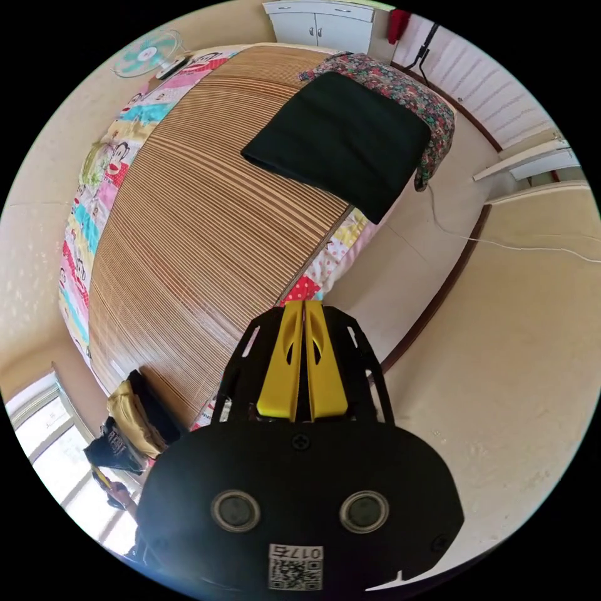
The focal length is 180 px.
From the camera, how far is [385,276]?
3.799 ft

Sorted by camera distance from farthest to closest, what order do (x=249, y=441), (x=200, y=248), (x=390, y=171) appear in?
(x=200, y=248) > (x=390, y=171) > (x=249, y=441)

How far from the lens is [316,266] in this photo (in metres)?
0.426

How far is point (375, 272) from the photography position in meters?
1.162

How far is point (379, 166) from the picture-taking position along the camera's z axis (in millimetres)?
313

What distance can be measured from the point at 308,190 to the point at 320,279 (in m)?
0.226

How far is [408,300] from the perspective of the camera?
1174 millimetres

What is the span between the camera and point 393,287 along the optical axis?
3.830ft

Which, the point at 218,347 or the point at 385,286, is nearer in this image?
the point at 218,347

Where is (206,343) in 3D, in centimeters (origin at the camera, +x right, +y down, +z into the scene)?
(-29.0, 11.3, 50.4)

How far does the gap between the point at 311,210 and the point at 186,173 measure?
42.6cm

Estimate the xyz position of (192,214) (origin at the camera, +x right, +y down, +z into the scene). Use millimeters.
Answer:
(-307, -269, 415)

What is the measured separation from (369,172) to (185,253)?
1.762 feet

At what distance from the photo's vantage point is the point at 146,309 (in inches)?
20.03

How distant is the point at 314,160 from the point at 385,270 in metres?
1.021

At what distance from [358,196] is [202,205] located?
0.415m

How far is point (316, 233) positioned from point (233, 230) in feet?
0.705

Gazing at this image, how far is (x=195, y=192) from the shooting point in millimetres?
400

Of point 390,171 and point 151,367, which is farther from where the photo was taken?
point 151,367

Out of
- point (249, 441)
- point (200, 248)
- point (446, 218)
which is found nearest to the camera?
point (249, 441)

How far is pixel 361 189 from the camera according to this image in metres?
0.336

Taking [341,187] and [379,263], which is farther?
[379,263]

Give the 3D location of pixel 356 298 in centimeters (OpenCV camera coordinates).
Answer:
(41.7, -6.0, 121.9)
